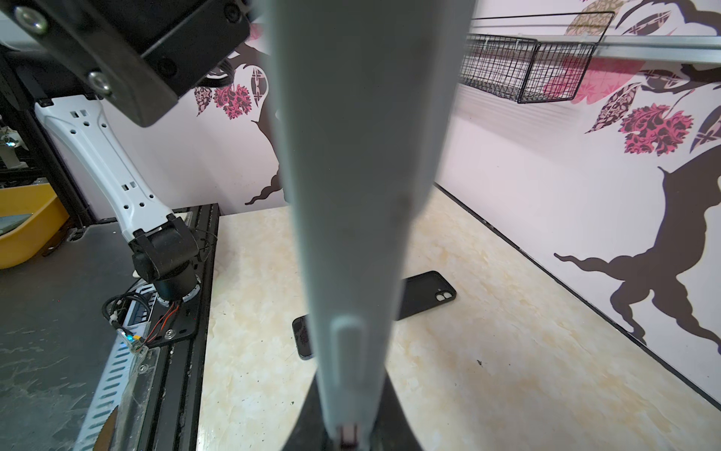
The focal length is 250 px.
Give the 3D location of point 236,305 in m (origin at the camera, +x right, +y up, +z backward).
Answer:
(-0.210, -0.159, -0.469)

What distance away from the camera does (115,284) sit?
0.488 metres

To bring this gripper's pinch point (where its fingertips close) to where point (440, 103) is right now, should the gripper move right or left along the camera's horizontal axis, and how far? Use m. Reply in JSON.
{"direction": "right", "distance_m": 0.016}

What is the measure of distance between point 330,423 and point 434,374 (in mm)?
399

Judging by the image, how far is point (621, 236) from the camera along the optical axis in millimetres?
487

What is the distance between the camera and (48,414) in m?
0.321

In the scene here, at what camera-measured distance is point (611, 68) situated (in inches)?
18.32

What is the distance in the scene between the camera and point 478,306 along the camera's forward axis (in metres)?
0.494

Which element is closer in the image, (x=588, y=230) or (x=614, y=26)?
(x=614, y=26)

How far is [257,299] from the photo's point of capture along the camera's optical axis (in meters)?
0.482

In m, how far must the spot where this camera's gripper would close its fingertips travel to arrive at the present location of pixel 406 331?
0.390

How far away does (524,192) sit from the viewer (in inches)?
25.52

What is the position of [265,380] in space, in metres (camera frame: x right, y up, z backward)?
(-0.123, -0.229, -0.369)

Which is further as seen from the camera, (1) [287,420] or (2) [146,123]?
(1) [287,420]

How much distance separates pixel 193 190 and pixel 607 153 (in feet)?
3.169

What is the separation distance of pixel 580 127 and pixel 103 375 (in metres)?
0.929

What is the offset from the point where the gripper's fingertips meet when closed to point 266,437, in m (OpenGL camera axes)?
(-0.103, -0.213, -0.224)

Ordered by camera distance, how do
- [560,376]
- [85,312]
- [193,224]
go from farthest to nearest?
[193,224] → [85,312] → [560,376]

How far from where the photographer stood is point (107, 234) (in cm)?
60.2

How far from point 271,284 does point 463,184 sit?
2.161 feet

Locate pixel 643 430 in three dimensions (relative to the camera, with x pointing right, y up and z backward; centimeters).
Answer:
(40.0, -27.5, -34.4)

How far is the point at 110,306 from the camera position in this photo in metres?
0.446

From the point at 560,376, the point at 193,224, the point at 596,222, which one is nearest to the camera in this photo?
the point at 560,376

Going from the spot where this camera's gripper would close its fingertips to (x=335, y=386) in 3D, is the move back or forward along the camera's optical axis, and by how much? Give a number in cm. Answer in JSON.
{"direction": "back", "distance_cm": 3.6}

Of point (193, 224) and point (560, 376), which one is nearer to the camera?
point (560, 376)

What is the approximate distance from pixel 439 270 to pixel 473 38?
0.597 m

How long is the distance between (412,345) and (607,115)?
1.796 ft
